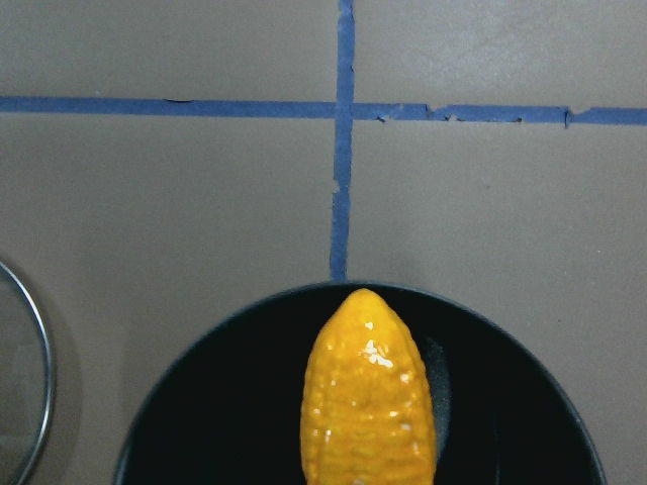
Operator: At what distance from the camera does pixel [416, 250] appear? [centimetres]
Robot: 26.1 cm.
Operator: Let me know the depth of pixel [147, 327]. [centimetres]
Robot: Estimated at 26.2 cm.
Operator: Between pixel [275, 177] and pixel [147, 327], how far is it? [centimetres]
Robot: About 11.2 cm.
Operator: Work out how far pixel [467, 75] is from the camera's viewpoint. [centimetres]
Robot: About 27.1 cm.
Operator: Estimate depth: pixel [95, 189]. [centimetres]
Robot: Pixel [95, 189] sits about 27.3 cm away.
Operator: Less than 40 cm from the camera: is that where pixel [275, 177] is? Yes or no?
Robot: yes
